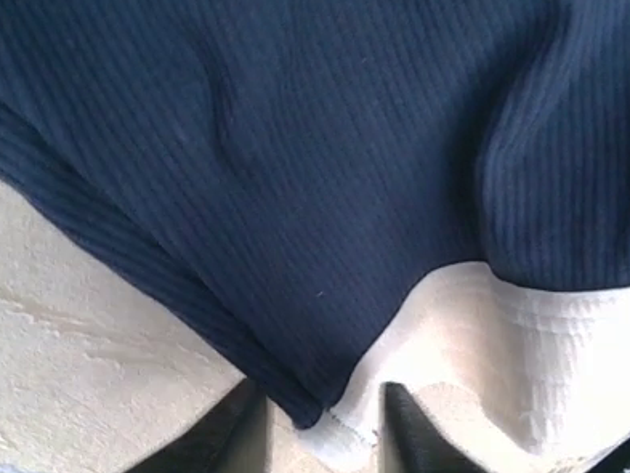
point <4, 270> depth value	13 cm
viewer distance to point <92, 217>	11 cm
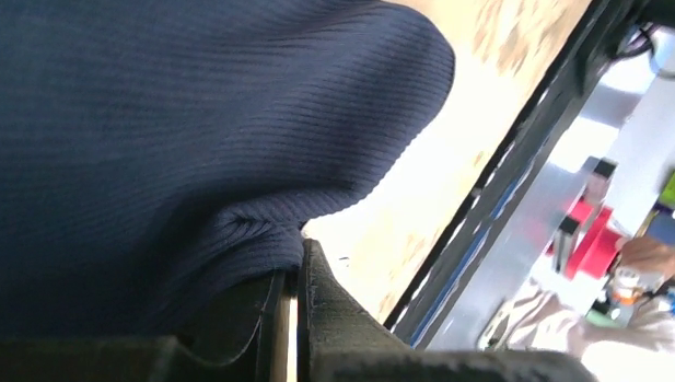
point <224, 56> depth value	10 cm
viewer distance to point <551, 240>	82 cm
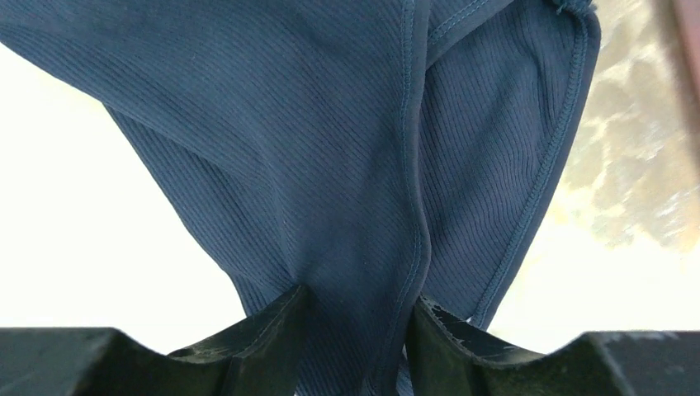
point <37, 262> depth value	15 cm
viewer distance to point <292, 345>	11 cm
